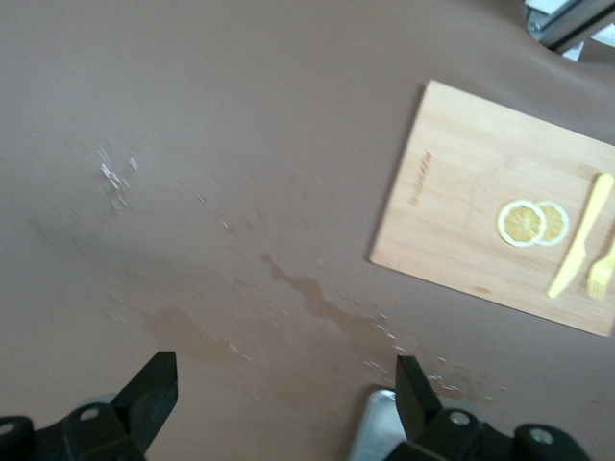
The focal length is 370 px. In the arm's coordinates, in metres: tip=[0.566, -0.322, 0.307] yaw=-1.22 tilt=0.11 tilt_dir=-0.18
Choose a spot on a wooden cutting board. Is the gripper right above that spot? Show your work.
Wooden cutting board: at (479, 156)
Where the gripper would land: (289, 285)
Offset right in the picture ≈ 0.243 m
Offset up in the picture ≈ 0.159 m
Picture right, in the arm's axes = (cos(yaw), sin(yaw)) = (cos(-1.22), sin(-1.22)) = (0.344, -0.939)
Picture up, in the arm's axes = (-sin(yaw), cos(yaw)) = (0.939, 0.344)
Move = offset right × picture right + offset up × picture up = 0.243 × (0.344, -0.939) + 0.159 × (0.939, 0.344) = (0.233, -0.173) m
New position = tip + move = (0.566, -0.322) + (0.233, -0.173) = (0.799, -0.495) m
Length of the move = √(0.233² + (-0.173)²) = 0.290 m
Lined up (within 0.02 m)? 0.290 ≥ 0.02, so no
